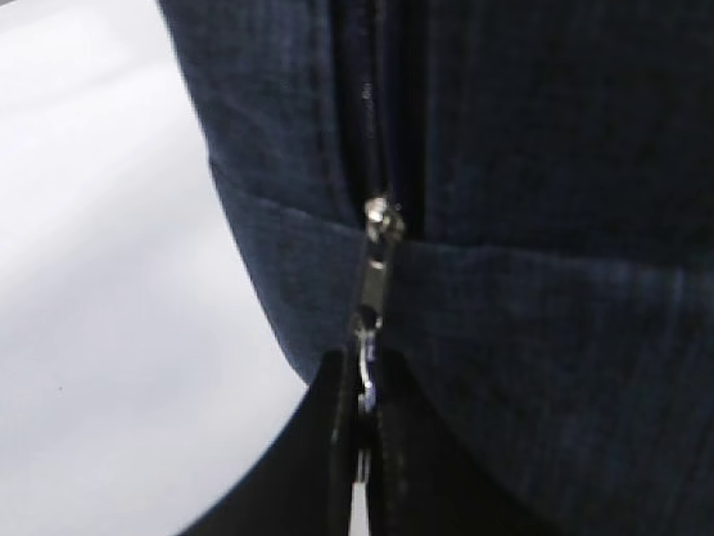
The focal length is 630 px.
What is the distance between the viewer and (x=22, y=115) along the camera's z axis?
38.5 centimetres

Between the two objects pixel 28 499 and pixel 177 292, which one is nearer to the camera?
pixel 28 499

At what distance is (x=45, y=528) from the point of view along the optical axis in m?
0.174

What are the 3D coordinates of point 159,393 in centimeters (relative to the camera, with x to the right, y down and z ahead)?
(-6.2, 4.0, 20.2)

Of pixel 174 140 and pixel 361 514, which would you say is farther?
pixel 174 140

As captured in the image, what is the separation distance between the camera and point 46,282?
0.254 meters

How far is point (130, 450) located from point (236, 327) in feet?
0.169

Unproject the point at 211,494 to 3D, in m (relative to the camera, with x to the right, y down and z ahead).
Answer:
(-0.040, 0.061, 0.173)

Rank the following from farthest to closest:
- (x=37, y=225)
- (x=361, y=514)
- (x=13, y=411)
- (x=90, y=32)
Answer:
(x=90, y=32)
(x=37, y=225)
(x=13, y=411)
(x=361, y=514)

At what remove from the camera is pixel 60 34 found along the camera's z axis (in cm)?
49.5

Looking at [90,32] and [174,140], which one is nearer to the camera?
[174,140]

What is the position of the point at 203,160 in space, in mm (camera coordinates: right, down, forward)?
(-75, -53, 309)

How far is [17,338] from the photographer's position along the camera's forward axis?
23.2 cm

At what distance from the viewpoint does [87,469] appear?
18.5 cm

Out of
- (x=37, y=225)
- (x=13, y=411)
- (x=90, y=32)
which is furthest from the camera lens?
(x=90, y=32)

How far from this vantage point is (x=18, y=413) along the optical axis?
205mm

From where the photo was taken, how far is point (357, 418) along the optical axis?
0.101 m

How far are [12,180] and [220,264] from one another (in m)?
0.151

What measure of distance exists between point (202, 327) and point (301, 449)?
0.475ft

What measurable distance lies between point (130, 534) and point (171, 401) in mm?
41

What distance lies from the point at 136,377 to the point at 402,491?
155 millimetres

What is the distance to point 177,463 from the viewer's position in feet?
0.599

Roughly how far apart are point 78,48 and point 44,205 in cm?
21.5
